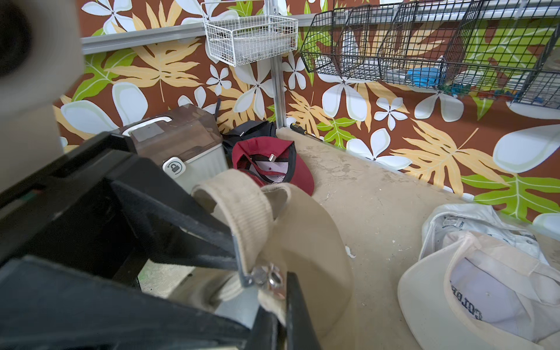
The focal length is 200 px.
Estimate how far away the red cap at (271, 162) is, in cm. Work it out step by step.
Actual size ≈ 23.1 cm
Edge pixels: (232, 155), (309, 169)
Size in the image = √((309 − 232)² + (169 − 155)²) = 78 px
Distance = focal length × actual size ÷ size in the image = 200 × 23.1 ÷ 78 = 59.2 cm
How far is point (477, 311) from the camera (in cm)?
33.2
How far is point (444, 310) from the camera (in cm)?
32.8
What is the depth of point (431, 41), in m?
0.455
